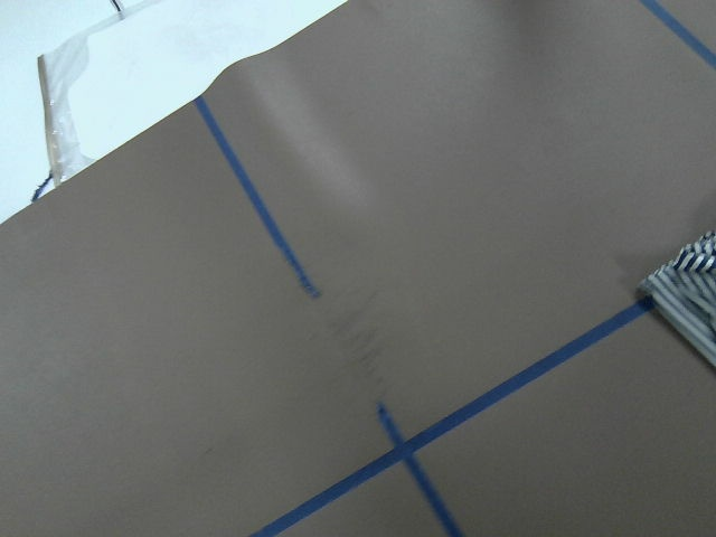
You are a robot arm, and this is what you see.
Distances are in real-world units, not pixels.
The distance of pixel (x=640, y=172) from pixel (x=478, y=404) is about 22.8 cm.
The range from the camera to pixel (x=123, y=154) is 53.5 cm.
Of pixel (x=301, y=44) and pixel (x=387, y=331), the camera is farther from pixel (x=301, y=44).
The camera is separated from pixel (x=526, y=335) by 40.5 cm.
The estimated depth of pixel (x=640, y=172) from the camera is 42.0 cm.
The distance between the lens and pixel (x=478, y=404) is 39.9 cm.
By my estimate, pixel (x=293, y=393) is 43.1 cm from the camera.
